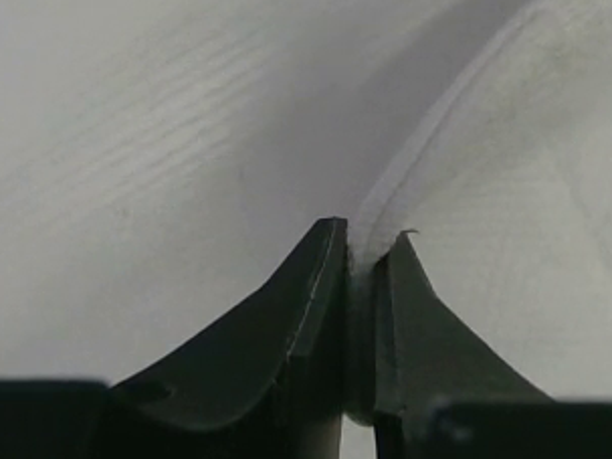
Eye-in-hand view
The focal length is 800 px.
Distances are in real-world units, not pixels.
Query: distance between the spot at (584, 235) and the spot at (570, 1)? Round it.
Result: 7 cm
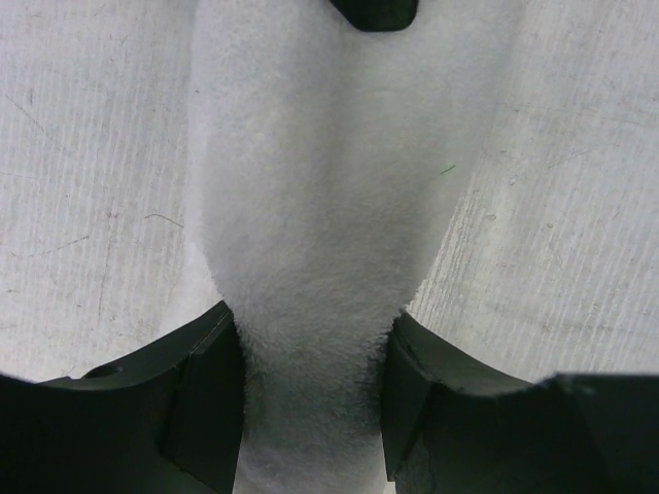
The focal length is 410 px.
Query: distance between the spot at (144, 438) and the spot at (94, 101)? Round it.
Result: 16 cm
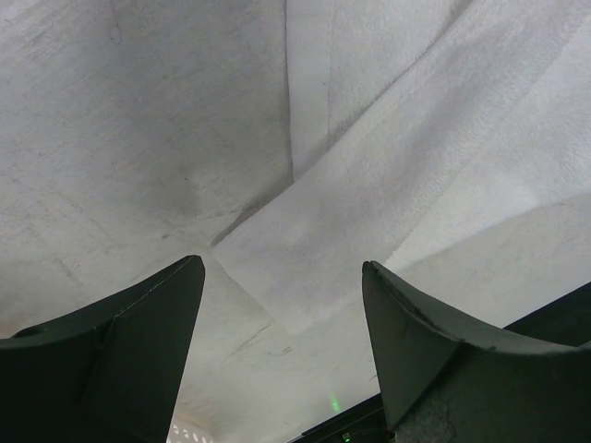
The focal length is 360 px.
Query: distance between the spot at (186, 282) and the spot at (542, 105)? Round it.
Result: 18 cm
